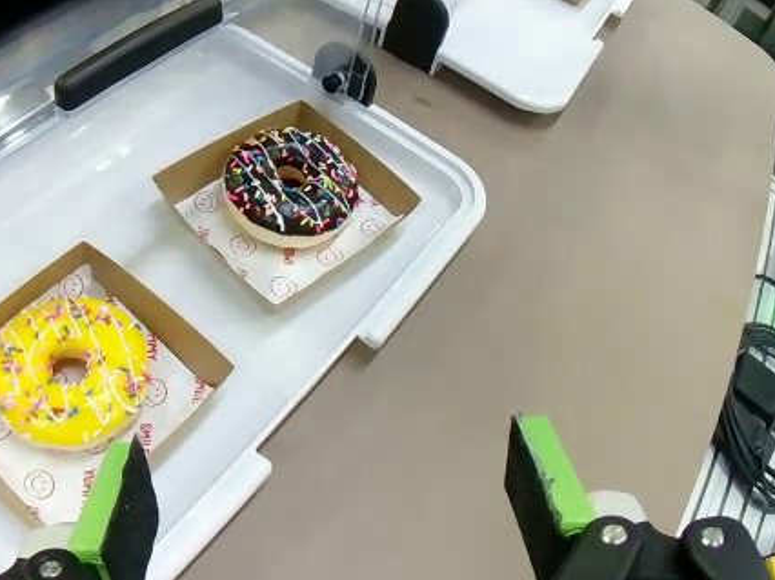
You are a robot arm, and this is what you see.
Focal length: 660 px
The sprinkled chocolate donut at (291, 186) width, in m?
0.092 m
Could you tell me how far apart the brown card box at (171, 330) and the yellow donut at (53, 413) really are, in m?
0.088 m
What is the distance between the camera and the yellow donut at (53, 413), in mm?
330 mm
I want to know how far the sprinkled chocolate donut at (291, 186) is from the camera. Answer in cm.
44.8 cm
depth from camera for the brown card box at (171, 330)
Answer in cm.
38.4 cm
